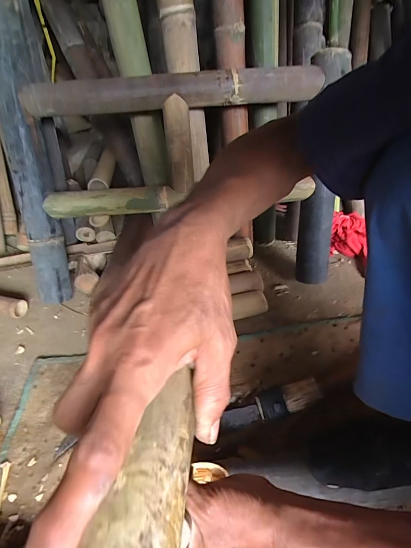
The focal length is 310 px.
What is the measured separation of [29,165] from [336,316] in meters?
0.75

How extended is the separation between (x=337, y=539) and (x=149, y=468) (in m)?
0.21

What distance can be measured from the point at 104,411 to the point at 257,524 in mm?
216

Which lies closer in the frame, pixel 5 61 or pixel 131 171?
pixel 5 61

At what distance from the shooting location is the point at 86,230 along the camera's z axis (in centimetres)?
85.9

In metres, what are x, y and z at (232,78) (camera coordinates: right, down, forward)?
(0.055, -0.392, 0.622)

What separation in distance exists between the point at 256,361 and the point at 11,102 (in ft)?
2.33

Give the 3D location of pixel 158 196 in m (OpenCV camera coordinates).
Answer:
(-0.103, -0.170, 0.679)

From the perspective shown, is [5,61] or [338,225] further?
[338,225]

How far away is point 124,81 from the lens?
60.8 cm

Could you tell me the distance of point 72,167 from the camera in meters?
1.09

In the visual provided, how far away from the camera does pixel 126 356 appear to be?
16.5 centimetres

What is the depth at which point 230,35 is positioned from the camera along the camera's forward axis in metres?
0.67

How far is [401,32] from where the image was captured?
2.778 feet

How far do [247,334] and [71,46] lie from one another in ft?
3.27

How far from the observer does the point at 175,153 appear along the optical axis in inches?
25.55

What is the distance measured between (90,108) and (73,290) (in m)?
0.43

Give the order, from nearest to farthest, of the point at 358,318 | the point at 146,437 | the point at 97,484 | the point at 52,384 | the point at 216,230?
1. the point at 97,484
2. the point at 146,437
3. the point at 216,230
4. the point at 52,384
5. the point at 358,318

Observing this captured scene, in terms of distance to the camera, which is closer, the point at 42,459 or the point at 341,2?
the point at 42,459

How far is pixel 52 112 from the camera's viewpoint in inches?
24.67

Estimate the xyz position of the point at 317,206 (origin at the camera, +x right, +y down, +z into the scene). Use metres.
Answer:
(0.255, -0.154, 0.706)

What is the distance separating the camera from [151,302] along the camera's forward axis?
18.1 cm

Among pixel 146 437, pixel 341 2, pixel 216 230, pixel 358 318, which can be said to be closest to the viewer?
pixel 146 437
